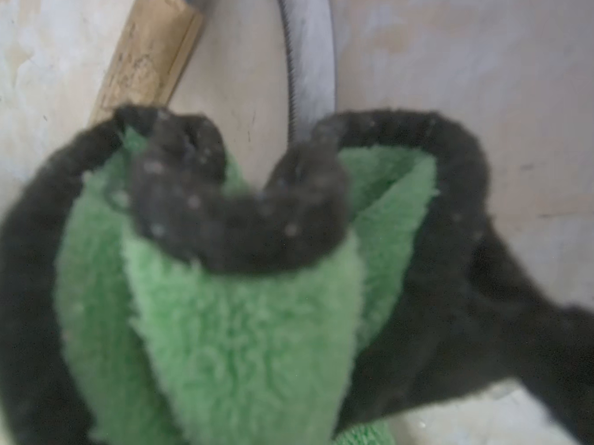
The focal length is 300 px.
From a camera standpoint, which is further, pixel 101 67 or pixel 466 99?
pixel 101 67

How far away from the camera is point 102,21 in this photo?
11.2cm

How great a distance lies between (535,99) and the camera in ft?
0.270

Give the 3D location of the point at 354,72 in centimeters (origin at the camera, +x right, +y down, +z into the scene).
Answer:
(1.5, -4.0, 9.1)

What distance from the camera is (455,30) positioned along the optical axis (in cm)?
8.3

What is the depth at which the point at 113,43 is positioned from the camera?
11.3 cm

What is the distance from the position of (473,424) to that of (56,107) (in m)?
0.211

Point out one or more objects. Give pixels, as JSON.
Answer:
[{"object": "rag", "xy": [241, 342]}]

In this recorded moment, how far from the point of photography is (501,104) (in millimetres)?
84

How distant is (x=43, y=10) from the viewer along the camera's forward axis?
0.120 m

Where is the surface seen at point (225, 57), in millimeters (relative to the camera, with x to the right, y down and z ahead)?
(-25, -52, 101)

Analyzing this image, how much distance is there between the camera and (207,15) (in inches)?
3.91

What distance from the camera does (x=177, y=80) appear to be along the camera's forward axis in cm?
10.8

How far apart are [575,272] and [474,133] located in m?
0.041

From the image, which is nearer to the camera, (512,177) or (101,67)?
(512,177)

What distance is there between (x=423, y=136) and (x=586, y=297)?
0.061 meters

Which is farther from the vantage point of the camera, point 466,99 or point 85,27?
point 85,27

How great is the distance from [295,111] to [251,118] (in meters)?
0.016
